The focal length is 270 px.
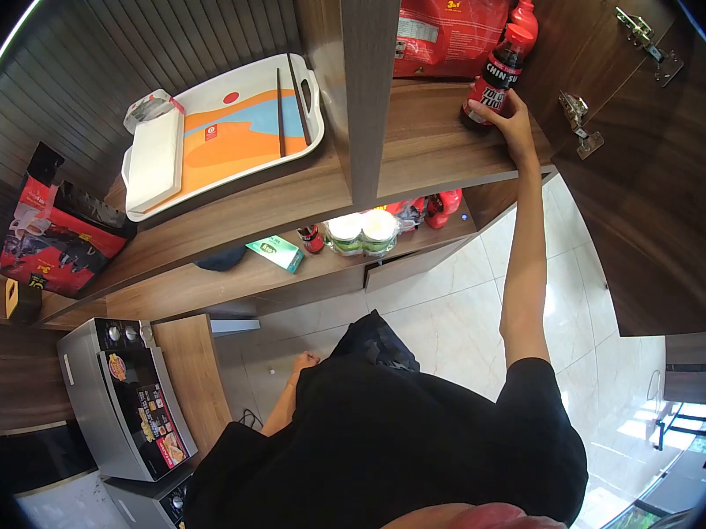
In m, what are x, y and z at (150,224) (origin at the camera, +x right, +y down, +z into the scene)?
(-0.331, -0.065, 0.347)

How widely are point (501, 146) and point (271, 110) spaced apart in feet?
1.269

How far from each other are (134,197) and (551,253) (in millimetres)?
2103

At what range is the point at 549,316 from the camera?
1.447 meters

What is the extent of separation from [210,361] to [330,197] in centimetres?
67.3

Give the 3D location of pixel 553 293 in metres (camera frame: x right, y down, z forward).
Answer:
(1.366, 0.203, 1.464)

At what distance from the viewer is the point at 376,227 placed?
0.583 m

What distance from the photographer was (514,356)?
0.971 ft

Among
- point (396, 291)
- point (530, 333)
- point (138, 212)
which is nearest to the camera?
point (530, 333)

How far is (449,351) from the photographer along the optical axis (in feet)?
4.744

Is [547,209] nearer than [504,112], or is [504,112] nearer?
[504,112]

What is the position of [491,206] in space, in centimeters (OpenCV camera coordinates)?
(38.8, -16.4, 67.4)

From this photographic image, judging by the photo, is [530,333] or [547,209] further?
[547,209]

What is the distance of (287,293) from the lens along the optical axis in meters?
1.324

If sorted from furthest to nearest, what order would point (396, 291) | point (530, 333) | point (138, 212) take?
point (396, 291), point (138, 212), point (530, 333)

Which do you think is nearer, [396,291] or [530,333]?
[530,333]

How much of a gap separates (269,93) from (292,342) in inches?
52.91

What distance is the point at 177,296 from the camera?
737 mm

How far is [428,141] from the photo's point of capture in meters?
0.369

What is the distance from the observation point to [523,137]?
303 millimetres

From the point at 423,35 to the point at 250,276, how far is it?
747 mm

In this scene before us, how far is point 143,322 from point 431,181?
36.41 inches

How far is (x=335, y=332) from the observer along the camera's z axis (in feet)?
5.202
